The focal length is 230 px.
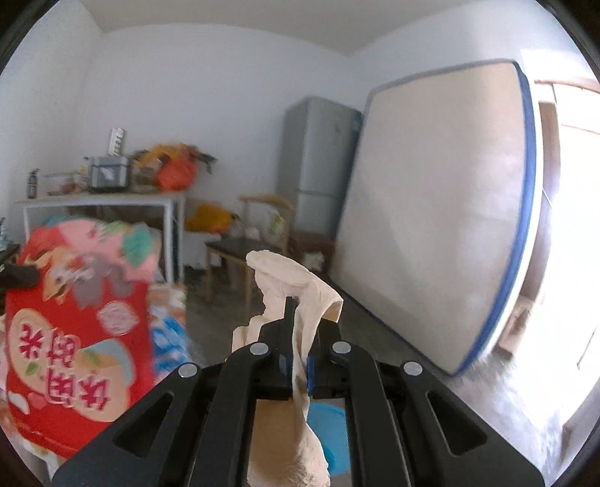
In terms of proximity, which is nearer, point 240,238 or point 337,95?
point 240,238

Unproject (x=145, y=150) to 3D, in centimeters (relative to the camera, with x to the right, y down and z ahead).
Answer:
(-154.4, -98.6, 181.3)

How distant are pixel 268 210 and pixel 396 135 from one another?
59.31 inches

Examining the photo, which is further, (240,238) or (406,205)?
(240,238)

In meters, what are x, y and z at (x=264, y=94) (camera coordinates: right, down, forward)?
(-0.356, -1.647, 2.079)

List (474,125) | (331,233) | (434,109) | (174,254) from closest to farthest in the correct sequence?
1. (474,125)
2. (434,109)
3. (174,254)
4. (331,233)

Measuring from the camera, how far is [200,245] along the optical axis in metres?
1.87

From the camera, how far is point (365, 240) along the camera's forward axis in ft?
5.50

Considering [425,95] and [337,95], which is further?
[337,95]

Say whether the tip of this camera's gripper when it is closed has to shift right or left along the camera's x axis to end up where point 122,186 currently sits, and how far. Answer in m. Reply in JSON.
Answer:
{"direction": "left", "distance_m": 0.953}

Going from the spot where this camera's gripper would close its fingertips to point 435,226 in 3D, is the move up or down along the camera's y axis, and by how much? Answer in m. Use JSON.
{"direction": "up", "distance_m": 0.152}

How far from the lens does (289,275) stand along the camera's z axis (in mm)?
132

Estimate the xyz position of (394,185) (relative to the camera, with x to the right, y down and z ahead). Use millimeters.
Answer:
(670, -427, 1462)

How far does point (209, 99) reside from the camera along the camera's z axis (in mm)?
1902

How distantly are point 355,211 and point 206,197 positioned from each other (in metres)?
1.50

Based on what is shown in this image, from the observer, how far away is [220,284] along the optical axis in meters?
1.71

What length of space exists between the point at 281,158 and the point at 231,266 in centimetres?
129.6

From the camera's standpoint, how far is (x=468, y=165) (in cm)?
93.7

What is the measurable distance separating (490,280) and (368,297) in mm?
895

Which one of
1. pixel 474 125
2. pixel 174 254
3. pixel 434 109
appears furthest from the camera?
pixel 174 254

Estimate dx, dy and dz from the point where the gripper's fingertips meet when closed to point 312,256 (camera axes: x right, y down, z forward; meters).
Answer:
(0.100, 0.028, 1.472)

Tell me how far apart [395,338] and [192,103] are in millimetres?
2718

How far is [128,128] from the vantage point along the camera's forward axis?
166.3 cm

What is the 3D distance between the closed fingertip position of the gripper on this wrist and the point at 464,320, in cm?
119.9

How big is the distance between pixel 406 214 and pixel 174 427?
1.51 m

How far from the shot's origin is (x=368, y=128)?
1.75 metres

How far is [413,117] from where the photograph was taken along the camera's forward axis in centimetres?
129.7
